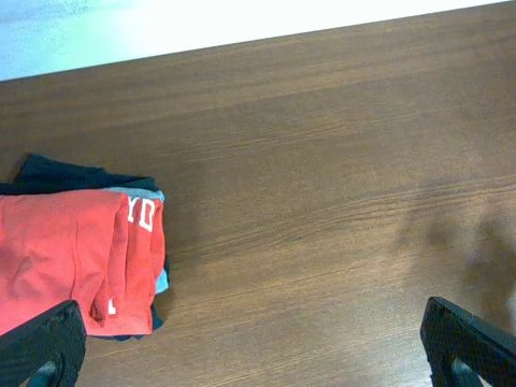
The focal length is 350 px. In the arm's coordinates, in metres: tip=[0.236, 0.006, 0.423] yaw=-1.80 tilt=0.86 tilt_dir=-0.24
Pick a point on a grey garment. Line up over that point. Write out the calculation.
Grey garment: pixel (160, 282)
Going straight down, the gripper lands at: (249, 339)
Offset right in the picture ≈ -0.120 m
Offset up in the picture ≈ 0.070 m
Picture right, in the arm's axes = (cos(yaw), sin(yaw)) = (cos(-1.80), sin(-1.80)) = (-0.227, -0.974)
Picture up, in the arm's axes = (-sin(yaw), cos(yaw)) = (0.974, -0.227)
Move = offset right × picture right + offset up × picture up = -0.120 × (-0.227, -0.974) + 0.070 × (0.974, -0.227) = (0.095, 0.101) m
Target = tip + move = (0.236, 0.006) + (0.095, 0.101) = (0.331, 0.107) m
Distance to move = √(0.095² + 0.101²) = 0.139 m
Lined up before the move (within 0.02 m)? 0.139 ≥ 0.02, so no
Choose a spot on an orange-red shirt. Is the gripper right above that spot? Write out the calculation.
Orange-red shirt: pixel (29, 253)
Going straight down, the gripper lands at: (249, 339)
Offset right in the picture ≈ -0.263 m
Offset up in the picture ≈ 0.090 m
Picture right, in the arm's axes = (cos(yaw), sin(yaw)) = (cos(-1.80), sin(-1.80)) = (-0.227, -0.974)
Picture up, in the arm's axes = (-sin(yaw), cos(yaw)) = (0.974, -0.227)
Move = offset right × picture right + offset up × picture up = -0.263 × (-0.227, -0.974) + 0.090 × (0.974, -0.227) = (0.147, 0.236) m
Target = tip + move = (0.236, 0.006) + (0.147, 0.236) = (0.383, 0.242) m
Distance to move = √(0.147² + 0.236²) = 0.278 m
Lined up (within 0.02 m)? 0.278 ≥ 0.02, so no
